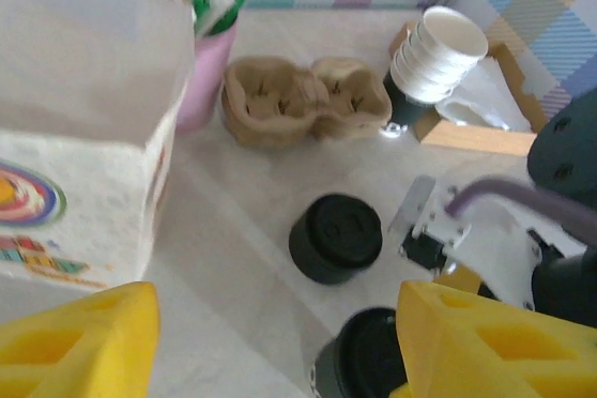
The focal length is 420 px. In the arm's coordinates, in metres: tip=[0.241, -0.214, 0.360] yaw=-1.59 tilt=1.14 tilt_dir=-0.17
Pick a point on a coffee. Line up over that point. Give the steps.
Coffee: pixel (370, 364)
Going straight down, the gripper lands: below the picture
Offset right in the picture: about 0.140 m
Offset up in the picture: about 0.033 m
Picture right, in the arm's axes = (cos(yaw), sin(yaw)) = (cos(-1.59), sin(-1.59)) = (-0.019, -1.000)
Picture up, in the arm's axes = (-sin(yaw), cos(yaw)) = (1.000, -0.019)
Move = offset right * picture right + offset up * picture up = 0.140 * (-0.019, -1.000) + 0.033 * (1.000, -0.019) = (0.030, -0.141) m
New position = tip + move = (0.241, -0.214) + (0.030, -0.141) = (0.271, -0.355) m
Distance to move = sqrt(0.030^2 + (-0.141)^2) = 0.144 m
Already lined up (within 0.02 m)? 0.144 >= 0.02, so no
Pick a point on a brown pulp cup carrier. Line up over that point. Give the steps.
Brown pulp cup carrier: pixel (302, 96)
Going straight down, the gripper lands: below the picture
Offset right in the picture: about 0.116 m
Offset up in the picture: about 0.335 m
Picture right, in the arm's axes = (cos(yaw), sin(yaw)) = (cos(-1.59), sin(-1.59)) = (-0.019, -1.000)
Picture up, in the arm's axes = (-sin(yaw), cos(yaw)) = (1.000, -0.019)
Move = offset right * picture right + offset up * picture up = 0.116 * (-0.019, -1.000) + 0.335 * (1.000, -0.019) = (0.333, -0.122) m
New position = tip + move = (0.241, -0.214) + (0.333, -0.122) = (0.574, -0.336) m
Distance to move = sqrt(0.333^2 + (-0.122)^2) = 0.355 m
Already lined up (within 0.02 m)? 0.355 >= 0.02, so no
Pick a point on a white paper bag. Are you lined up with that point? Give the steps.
White paper bag: pixel (45, 101)
Going straight down, the gripper lands: below the picture
Offset right in the picture: about -0.138 m
Offset up in the picture: about 0.223 m
Picture right, in the arm's axes = (cos(yaw), sin(yaw)) = (cos(-1.59), sin(-1.59)) = (-0.019, -1.000)
Picture up, in the arm's axes = (-sin(yaw), cos(yaw)) = (1.000, -0.019)
Move = offset right * picture right + offset up * picture up = -0.138 * (-0.019, -1.000) + 0.223 * (1.000, -0.019) = (0.226, 0.134) m
New position = tip + move = (0.241, -0.214) + (0.226, 0.134) = (0.467, -0.080) m
Distance to move = sqrt(0.226^2 + 0.134^2) = 0.263 m
Lined up (within 0.02 m)? 0.263 >= 0.02, so no
